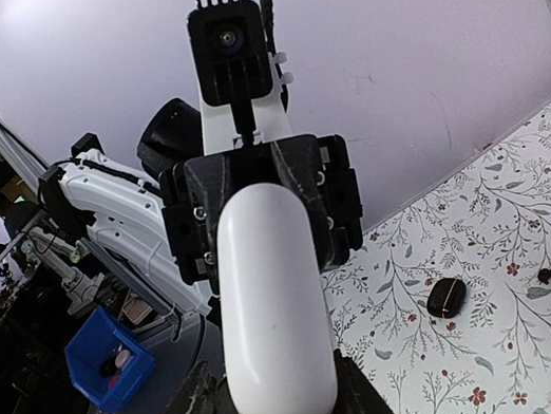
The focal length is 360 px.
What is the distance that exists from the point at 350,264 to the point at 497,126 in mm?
405

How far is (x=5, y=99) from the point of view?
1.683ft

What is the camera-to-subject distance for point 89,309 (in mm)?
1147

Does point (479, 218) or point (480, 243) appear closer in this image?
point (480, 243)

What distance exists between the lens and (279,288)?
0.244 feet

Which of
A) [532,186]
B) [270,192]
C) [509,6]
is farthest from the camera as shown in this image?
[509,6]

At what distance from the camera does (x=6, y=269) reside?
10.877ft

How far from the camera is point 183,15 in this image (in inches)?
19.23

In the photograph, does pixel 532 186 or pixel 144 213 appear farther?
pixel 532 186

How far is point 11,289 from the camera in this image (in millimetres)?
3040

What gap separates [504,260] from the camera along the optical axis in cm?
39.0

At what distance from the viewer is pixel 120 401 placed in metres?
0.588

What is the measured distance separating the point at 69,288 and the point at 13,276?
3231mm

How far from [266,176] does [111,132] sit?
0.495 meters

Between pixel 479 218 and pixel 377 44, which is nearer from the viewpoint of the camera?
pixel 479 218

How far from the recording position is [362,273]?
1.778 feet

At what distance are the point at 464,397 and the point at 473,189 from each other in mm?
329

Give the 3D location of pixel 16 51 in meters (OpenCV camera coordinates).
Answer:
(-0.456, -0.269, 0.477)

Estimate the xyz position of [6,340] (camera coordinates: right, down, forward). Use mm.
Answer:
(-2248, 1158, 2308)

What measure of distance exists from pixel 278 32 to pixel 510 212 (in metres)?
0.438

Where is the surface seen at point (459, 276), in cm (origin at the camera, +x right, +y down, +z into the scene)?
(23.9, 9.2, 42.1)

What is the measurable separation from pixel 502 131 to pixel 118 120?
28.55 inches

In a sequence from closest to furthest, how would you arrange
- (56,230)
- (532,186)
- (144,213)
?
(144,213) < (532,186) < (56,230)
